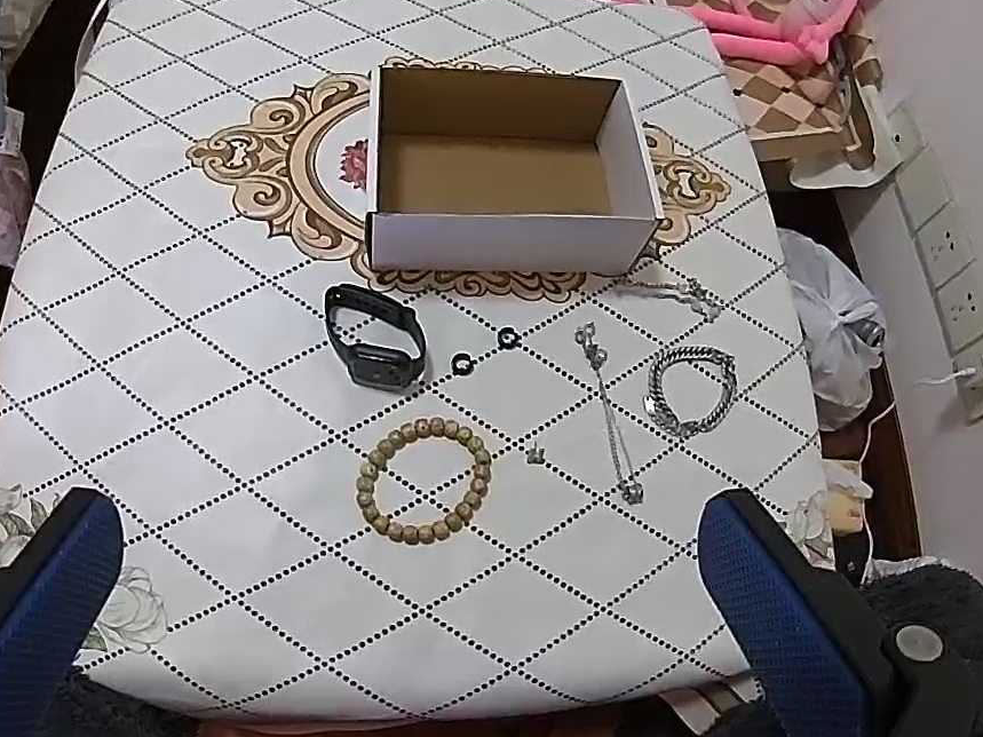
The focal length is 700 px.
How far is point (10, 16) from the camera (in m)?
0.60
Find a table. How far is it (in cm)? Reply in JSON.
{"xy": [196, 428], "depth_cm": 40.8}
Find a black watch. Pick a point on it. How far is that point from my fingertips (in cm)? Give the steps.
Where the fingertips would meet: at (403, 471), depth: about 13.1 cm
Black watch: at (375, 337), depth: about 44.2 cm
Ahead = object depth - fingertip depth = 44.2 - 13.1 = 31.1 cm
Right of the fingertips: about -1.8 cm
Down from the fingertips: about -0.4 cm
Straight-line distance = sqrt(ahead^2 + right^2 + down^2) = sqrt(31.1^2 + (-1.8)^2 + (-0.4)^2) = 31.2 cm
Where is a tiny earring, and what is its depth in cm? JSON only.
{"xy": [533, 453], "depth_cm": 40.7}
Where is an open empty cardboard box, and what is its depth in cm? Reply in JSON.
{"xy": [510, 171], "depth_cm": 50.3}
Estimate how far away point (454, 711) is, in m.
0.35
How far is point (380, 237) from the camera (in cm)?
42.5
